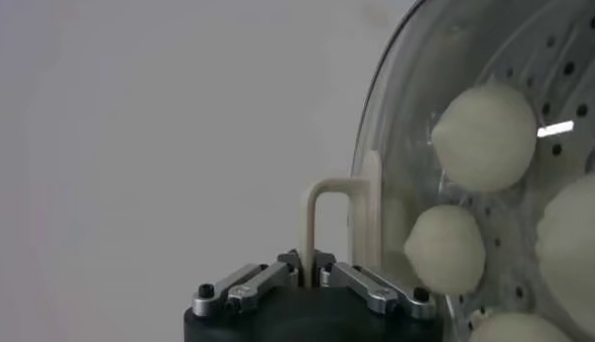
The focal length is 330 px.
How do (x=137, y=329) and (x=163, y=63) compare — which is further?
(x=163, y=63)

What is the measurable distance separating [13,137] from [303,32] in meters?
0.47

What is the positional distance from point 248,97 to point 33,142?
0.33 metres

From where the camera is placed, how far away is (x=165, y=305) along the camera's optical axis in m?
0.45

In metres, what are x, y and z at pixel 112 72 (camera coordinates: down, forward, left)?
(-0.152, 0.500, 0.287)

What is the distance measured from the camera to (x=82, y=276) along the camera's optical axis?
462 mm

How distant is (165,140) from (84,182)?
135 millimetres

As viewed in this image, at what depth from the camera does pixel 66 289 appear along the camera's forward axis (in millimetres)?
459

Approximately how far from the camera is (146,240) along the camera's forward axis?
0.47 metres

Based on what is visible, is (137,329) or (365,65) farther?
(365,65)

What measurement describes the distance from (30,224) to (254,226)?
1.094 ft

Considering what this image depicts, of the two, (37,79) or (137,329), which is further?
(37,79)

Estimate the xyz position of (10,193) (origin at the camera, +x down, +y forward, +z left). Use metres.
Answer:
(0.034, 0.475, 0.429)

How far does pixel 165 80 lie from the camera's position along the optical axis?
0.50 metres

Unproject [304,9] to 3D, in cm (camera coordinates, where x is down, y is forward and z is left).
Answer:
(-25.6, 52.0, -1.2)

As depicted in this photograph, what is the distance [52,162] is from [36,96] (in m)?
0.10

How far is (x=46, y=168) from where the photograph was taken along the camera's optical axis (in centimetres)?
48.2

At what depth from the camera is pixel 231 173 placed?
489 millimetres

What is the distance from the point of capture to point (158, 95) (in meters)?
0.50

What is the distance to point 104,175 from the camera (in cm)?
48.3

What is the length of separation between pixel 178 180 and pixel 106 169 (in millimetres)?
111
